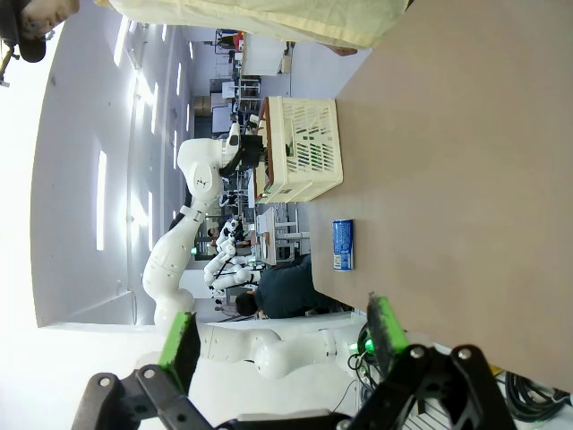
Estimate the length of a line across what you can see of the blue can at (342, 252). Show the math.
Physical size ≈ 13.1 cm
Endpoints: (342, 220), (342, 270)
Size in pixels = 270 − 220 = 50 px
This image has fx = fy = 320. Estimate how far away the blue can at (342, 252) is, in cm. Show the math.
Depth = focal length × physical size / size in pixels = 320 × 13.1 / 50 = 83.8 cm
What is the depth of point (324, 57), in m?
3.251
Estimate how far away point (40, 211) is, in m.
1.908
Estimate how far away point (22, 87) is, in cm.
167.4
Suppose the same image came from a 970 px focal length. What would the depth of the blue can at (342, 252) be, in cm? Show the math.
Depth = focal length × physical size / size in pixels = 970 × 13.1 / 50 = 254.1 cm
